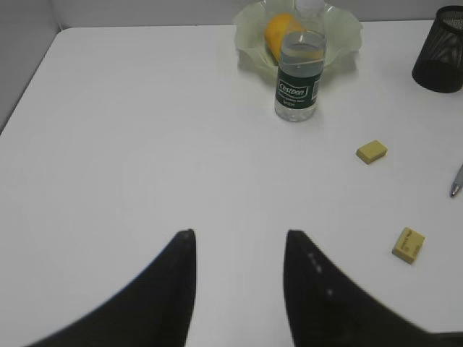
**Which way should you move, and how far in each direction, so you point directly at the bottle at (301, 63)? Use a full sentence.**
The end effector points straight at the bottle at (301, 63) after shifting 8.2cm right and 2.7cm up.

**Looking down from my wrist, is the yellow eraser at (407, 247) off to my left?**
no

**How far ahead of the fingertips is the yellow eraser at (407, 247), measured along the gripper's pointing direction? Use a full sentence.**
The along-axis distance from the fingertips to the yellow eraser at (407, 247) works out to 21.0cm.

**Give the along-axis distance from the fingertip plane to the bottle at (301, 63). Use a full sentence.**
The forward offset of the bottle at (301, 63) from the gripper's fingertips along the gripper's axis is 35.4cm.

